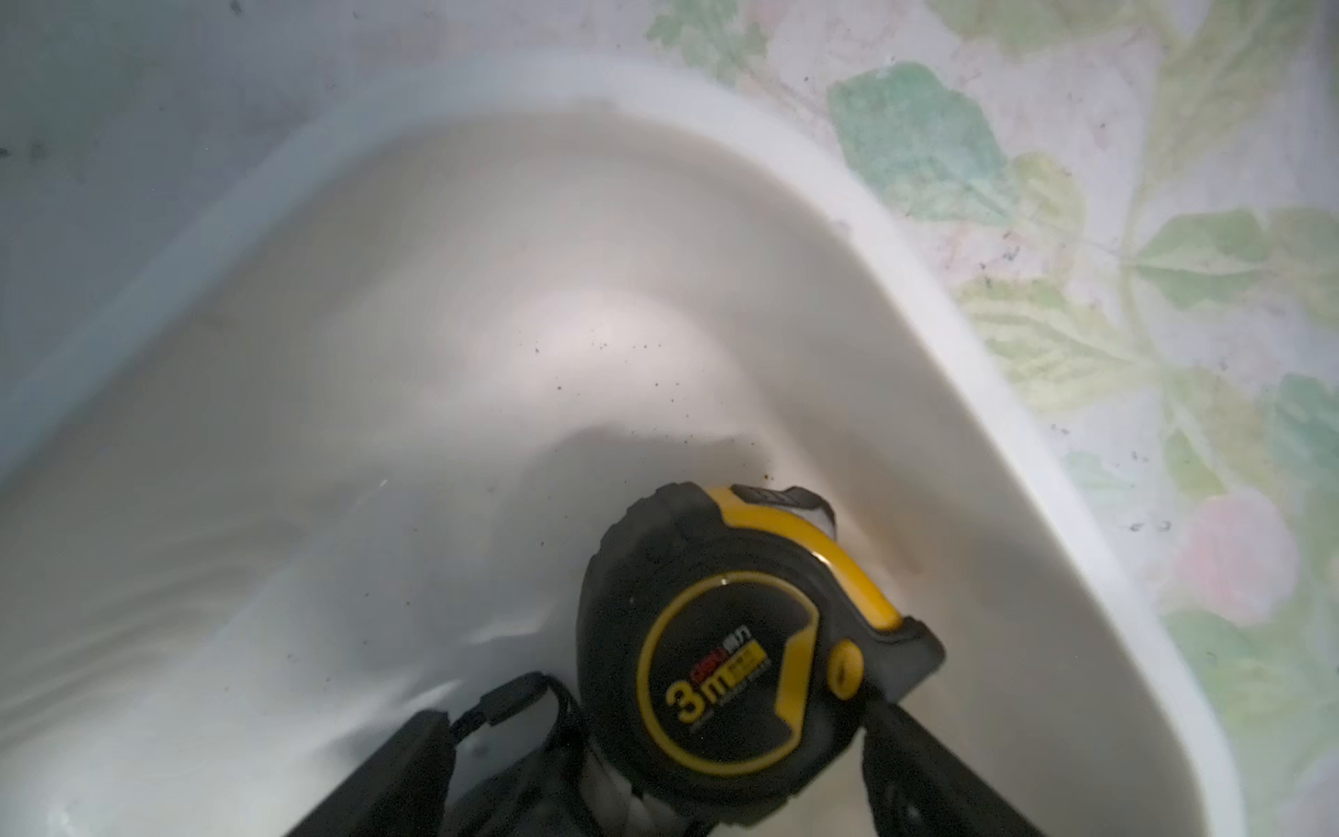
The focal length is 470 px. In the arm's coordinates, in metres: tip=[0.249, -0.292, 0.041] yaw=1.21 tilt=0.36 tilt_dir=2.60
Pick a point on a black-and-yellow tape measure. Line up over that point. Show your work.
Black-and-yellow tape measure: pixel (746, 644)
Going straight down, the gripper lands at: (654, 714)
Error right in the image ~ 0.017 m
Error up in the image ~ 0.017 m
Image right, in the arm's axes = (cos(yaw), sin(yaw)) = (cos(1.21), sin(1.21)) = (0.353, 0.936)
Image up, in the arm's axes = (-sin(yaw), cos(yaw)) = (-0.936, 0.353)
Move = error right * image right + error up * image up = 0.017 * (0.353, 0.936) + 0.017 * (-0.936, 0.353) = (-0.010, 0.022) m
Goal = tip + move = (0.249, -0.292) + (-0.010, 0.022) = (0.239, -0.270) m
Length of the move = sqrt((-0.010)**2 + 0.022**2) = 0.024 m
Lined up before the move (within 0.02 m)? 0.024 >= 0.02, so no
